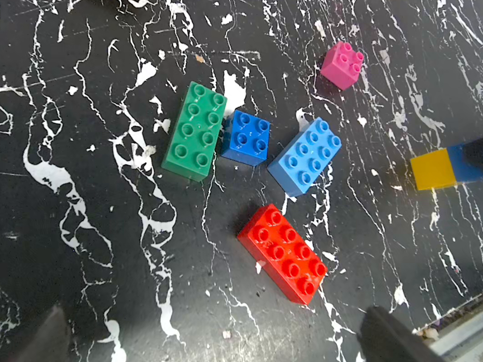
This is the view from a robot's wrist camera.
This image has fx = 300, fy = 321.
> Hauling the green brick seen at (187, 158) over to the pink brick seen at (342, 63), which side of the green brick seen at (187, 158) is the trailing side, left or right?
left
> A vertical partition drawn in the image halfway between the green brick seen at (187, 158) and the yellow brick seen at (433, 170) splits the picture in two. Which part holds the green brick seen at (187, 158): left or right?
left
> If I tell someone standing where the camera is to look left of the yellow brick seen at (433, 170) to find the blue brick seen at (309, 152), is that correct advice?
yes
